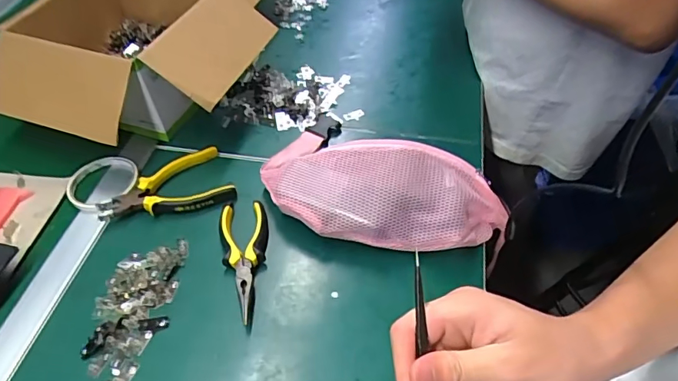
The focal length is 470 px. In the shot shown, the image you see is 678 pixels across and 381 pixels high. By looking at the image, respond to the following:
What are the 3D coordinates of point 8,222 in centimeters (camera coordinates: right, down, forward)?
(-38.5, 3.7, 55.1)

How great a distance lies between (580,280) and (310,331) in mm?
946

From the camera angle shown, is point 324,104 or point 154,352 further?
point 324,104

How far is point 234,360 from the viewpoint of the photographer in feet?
1.519

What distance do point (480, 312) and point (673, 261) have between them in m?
0.152

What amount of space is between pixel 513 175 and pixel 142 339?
0.598 metres

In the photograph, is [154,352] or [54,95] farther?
[54,95]

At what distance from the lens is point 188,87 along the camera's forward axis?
1.874 feet

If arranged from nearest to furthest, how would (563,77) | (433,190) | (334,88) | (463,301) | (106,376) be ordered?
(463,301), (106,376), (433,190), (563,77), (334,88)

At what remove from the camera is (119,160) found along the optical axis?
622 millimetres

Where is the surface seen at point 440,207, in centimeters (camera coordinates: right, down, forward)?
(11.1, 1.8, 51.4)

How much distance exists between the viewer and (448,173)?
53.8cm

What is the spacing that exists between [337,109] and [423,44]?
19.4 cm

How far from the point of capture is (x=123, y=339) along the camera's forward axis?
471 mm

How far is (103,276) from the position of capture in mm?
513

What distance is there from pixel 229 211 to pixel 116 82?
8.04 inches

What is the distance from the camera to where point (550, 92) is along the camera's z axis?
660 millimetres

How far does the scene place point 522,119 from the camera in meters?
0.700

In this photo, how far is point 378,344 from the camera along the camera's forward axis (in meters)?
0.472

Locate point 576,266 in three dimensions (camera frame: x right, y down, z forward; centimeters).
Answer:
(57.5, 18.5, 114.6)

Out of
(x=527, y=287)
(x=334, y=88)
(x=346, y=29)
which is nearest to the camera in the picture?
(x=334, y=88)

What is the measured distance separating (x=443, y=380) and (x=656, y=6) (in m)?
0.449

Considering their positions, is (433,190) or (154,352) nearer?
(154,352)
